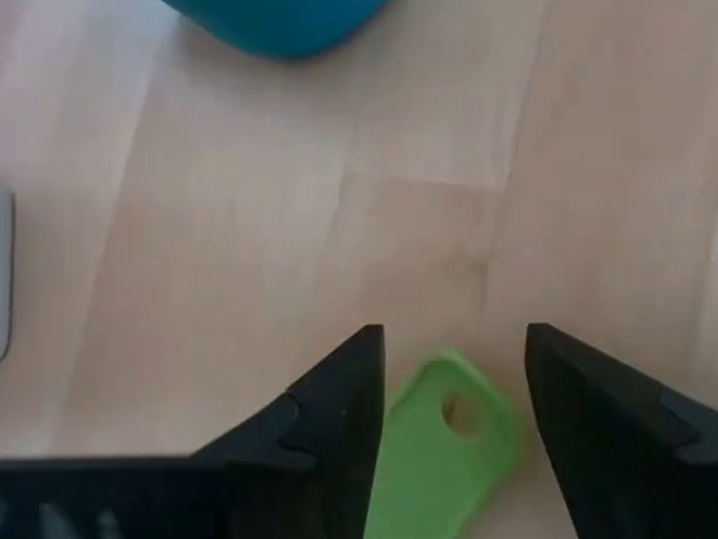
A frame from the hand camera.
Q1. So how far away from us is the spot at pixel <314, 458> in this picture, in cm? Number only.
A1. 5.8

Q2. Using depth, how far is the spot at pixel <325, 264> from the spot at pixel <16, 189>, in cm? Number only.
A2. 15.6

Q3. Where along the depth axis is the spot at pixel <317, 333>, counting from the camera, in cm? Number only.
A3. 14.1

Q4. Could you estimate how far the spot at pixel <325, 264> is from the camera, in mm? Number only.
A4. 143

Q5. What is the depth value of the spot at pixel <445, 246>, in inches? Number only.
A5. 5.0

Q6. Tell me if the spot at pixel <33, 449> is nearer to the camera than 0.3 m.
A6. Yes

